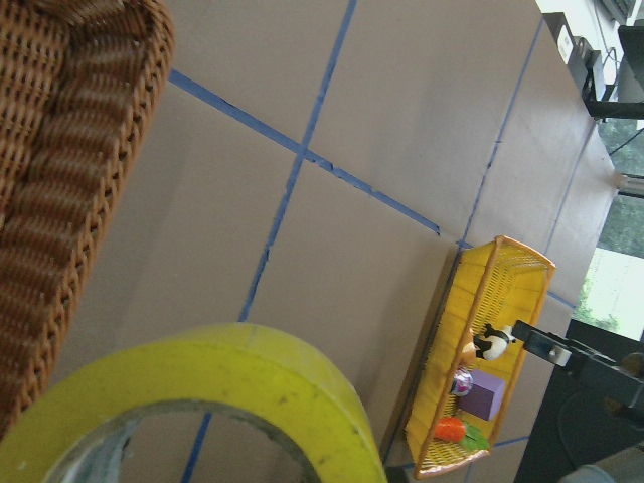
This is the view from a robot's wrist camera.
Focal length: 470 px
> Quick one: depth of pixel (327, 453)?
~11.7cm.
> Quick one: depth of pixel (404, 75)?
~55.6cm.
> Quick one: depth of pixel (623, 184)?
~132.2cm.
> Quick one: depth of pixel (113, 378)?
~11.7cm.
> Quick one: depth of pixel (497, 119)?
~74.5cm.
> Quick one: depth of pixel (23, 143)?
~29.6cm.
